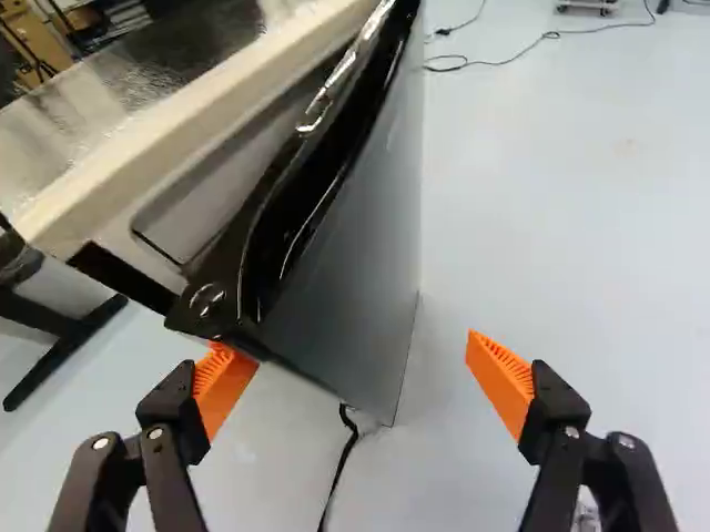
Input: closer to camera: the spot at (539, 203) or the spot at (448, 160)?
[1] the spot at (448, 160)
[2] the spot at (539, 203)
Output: 2
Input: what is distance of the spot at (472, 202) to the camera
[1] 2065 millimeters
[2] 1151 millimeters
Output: 2
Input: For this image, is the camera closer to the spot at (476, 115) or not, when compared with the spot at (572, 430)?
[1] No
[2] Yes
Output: 1
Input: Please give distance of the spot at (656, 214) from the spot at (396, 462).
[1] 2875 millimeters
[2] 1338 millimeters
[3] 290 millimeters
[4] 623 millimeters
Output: 2
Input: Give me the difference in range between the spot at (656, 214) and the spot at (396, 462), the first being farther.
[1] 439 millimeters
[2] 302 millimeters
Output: 2
